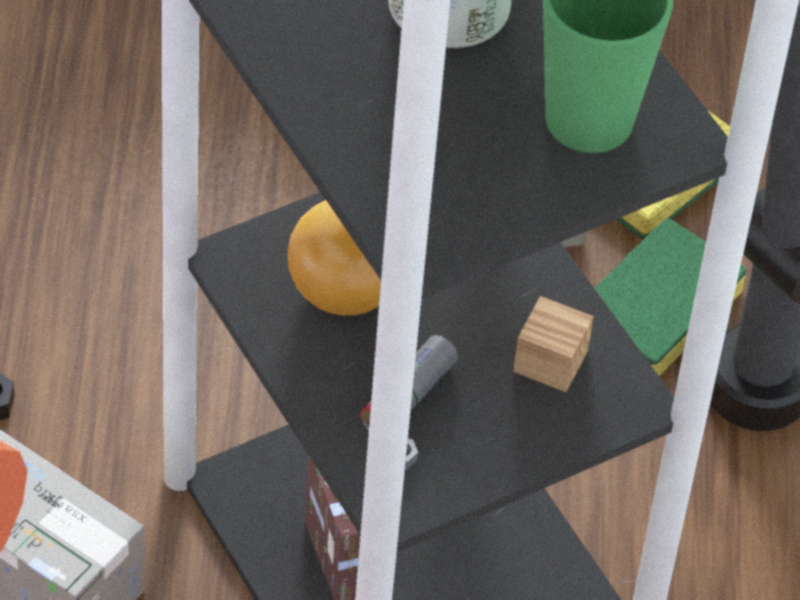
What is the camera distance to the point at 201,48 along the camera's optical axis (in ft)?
7.971

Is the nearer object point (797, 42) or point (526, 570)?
point (797, 42)

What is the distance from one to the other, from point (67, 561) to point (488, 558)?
0.285 metres

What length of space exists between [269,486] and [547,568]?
194mm

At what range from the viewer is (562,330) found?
1929mm

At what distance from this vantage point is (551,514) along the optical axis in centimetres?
217.9

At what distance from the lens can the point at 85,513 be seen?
6.822 feet

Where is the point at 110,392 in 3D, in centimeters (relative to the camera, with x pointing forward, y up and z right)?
(223.2, -6.3, -19.8)

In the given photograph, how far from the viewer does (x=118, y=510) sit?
208.2cm

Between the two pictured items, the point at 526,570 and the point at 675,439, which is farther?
the point at 526,570

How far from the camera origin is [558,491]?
220.2cm

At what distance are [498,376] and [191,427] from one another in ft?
0.893

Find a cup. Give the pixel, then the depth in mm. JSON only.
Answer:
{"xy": [599, 67], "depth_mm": 1679}

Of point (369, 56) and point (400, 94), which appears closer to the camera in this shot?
point (400, 94)

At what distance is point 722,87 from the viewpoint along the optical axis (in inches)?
95.84

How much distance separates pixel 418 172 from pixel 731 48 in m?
0.916

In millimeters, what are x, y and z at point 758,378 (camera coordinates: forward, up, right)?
(2217, -53, 244)

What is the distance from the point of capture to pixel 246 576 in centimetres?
213.6
